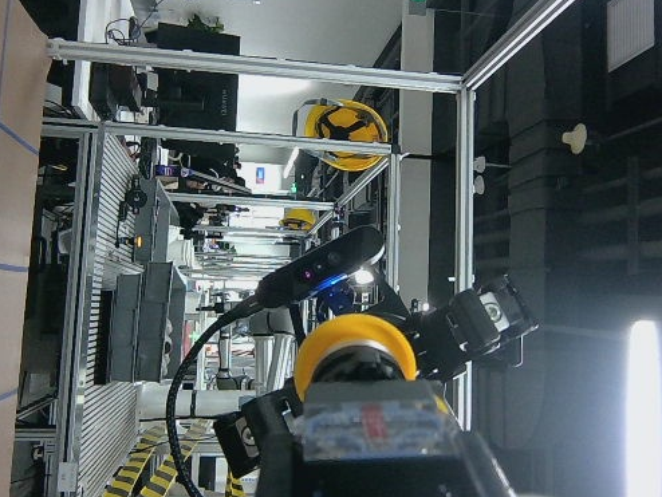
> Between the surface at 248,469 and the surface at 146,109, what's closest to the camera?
Should be the surface at 248,469.
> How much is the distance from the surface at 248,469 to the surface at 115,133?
Best guess: 5.7 feet.
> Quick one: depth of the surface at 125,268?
7.2 feet.
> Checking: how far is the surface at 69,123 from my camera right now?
Close to 5.9 feet.
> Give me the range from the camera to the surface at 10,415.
Depth: 3.9 feet.
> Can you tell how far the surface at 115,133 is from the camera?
Approximately 6.0 feet.
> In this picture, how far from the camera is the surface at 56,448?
I'd say 5.5 feet.
